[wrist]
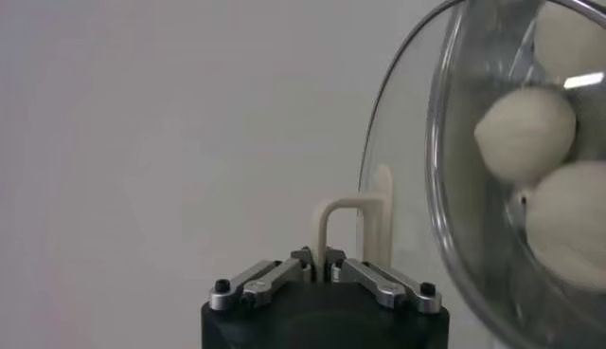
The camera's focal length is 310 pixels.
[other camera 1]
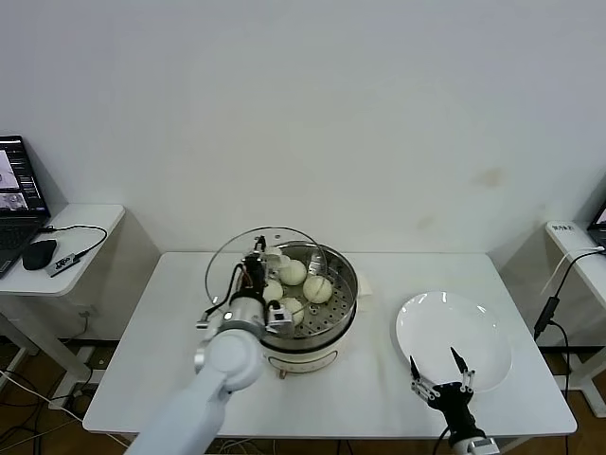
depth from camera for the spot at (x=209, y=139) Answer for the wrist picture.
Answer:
52.3cm
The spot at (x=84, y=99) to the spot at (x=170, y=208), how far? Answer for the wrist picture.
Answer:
22.9cm
